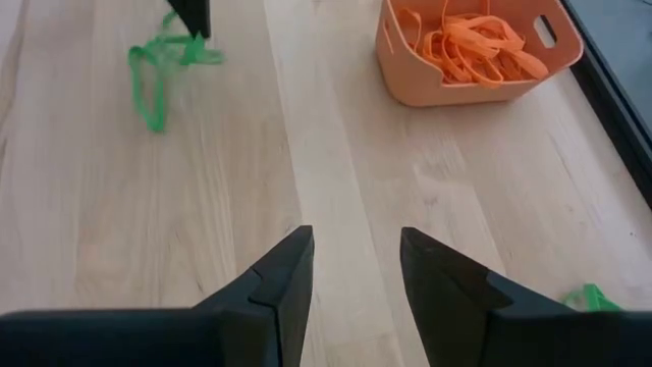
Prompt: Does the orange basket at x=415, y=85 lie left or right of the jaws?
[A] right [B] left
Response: A

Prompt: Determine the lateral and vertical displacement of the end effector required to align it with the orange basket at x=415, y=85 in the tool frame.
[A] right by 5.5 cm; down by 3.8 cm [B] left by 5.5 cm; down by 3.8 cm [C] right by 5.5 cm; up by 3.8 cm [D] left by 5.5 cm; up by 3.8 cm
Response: C

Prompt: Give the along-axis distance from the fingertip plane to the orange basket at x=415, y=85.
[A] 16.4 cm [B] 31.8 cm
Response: A

